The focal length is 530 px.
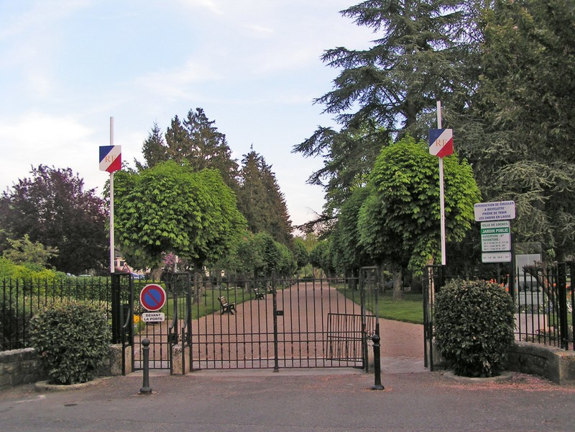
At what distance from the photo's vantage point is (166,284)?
411 inches

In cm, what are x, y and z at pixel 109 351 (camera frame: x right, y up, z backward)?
(-340, -257, -1009)

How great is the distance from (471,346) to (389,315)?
1324cm

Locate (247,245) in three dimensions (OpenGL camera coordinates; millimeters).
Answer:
(-3380, -2527, -44781)

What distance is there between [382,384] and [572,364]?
295 cm

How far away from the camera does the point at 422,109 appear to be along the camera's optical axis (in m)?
33.3

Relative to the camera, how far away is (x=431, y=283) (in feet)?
34.6

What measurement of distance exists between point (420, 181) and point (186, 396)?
53.6 ft

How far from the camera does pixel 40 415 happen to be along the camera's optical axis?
7.35 metres

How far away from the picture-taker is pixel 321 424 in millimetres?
6641

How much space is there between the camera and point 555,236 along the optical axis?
88.0 feet

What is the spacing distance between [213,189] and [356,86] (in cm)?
1148

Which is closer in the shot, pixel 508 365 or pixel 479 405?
pixel 479 405

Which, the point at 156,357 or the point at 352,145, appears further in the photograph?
the point at 352,145

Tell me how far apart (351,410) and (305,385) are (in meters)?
1.82

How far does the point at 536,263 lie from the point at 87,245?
36.0 m

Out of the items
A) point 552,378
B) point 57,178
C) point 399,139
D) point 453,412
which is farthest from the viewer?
point 57,178

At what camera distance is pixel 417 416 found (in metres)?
6.88

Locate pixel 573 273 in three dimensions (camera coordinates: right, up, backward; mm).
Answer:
(4574, -926, -8461)

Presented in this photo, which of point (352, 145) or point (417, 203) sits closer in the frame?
point (417, 203)

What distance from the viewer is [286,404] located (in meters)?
7.71

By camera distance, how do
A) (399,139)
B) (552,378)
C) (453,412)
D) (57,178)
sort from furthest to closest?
1. (57,178)
2. (399,139)
3. (552,378)
4. (453,412)

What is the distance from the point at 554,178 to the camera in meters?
25.5
